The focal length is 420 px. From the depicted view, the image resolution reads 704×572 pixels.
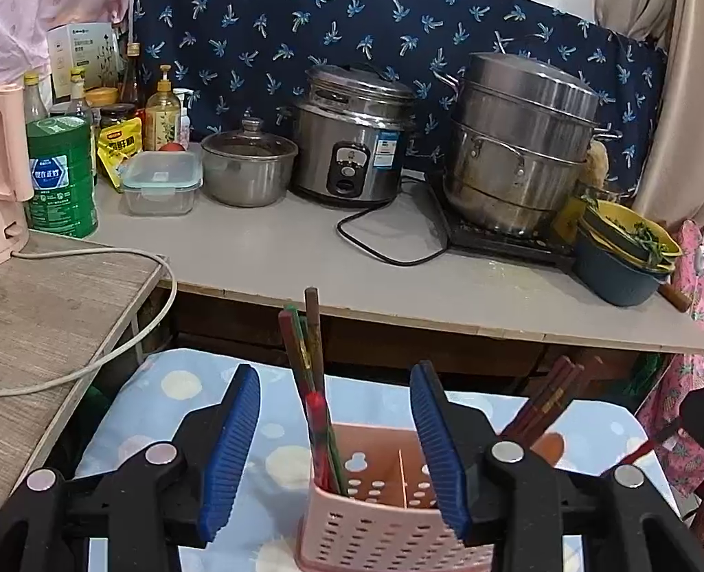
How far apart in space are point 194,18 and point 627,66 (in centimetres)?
113.5

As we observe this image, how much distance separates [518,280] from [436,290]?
189 millimetres

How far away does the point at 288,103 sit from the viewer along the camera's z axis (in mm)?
986

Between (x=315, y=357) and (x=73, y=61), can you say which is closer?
(x=315, y=357)

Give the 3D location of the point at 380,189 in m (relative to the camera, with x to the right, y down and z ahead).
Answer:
(0.058, -0.191, 0.828)

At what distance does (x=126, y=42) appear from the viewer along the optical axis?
2.926ft

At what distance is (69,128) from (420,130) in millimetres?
812

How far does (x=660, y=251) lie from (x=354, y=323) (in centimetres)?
56.7

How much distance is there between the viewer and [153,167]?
692 millimetres

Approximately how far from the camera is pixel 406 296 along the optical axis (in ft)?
2.024

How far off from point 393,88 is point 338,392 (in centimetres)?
56.0

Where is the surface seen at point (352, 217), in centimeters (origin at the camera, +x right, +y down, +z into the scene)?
(0.0, -13.1, 79.7)

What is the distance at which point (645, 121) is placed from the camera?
866mm

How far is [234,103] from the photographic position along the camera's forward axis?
1010 millimetres

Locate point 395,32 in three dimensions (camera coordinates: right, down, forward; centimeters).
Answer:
(11.0, -59.3, 86.4)

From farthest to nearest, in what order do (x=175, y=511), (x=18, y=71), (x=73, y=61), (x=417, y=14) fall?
(x=417, y=14) → (x=73, y=61) → (x=18, y=71) → (x=175, y=511)

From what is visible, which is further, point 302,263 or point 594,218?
point 594,218

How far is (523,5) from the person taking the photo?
2.641 ft

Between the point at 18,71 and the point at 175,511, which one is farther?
the point at 18,71

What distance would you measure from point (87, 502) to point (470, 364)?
2.490 ft

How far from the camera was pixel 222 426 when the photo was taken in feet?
0.292

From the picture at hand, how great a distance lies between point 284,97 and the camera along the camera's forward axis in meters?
0.979

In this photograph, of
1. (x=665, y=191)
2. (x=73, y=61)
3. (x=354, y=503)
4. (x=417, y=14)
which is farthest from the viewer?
(x=665, y=191)
